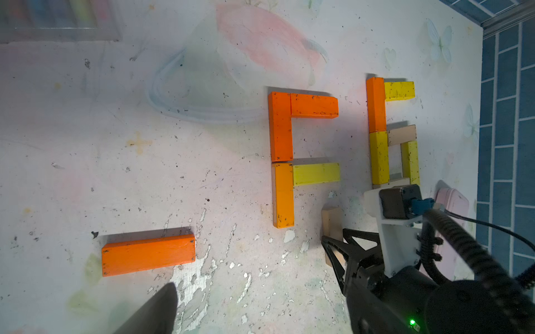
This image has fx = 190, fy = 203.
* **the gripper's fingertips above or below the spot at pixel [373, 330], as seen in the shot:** above
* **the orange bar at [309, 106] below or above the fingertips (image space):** above
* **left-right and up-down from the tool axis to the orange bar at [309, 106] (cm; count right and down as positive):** 7, -5
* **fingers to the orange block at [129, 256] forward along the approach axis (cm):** 8
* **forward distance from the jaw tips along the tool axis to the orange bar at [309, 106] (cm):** 23
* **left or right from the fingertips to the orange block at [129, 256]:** left
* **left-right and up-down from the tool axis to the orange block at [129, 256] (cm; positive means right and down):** -14, 7
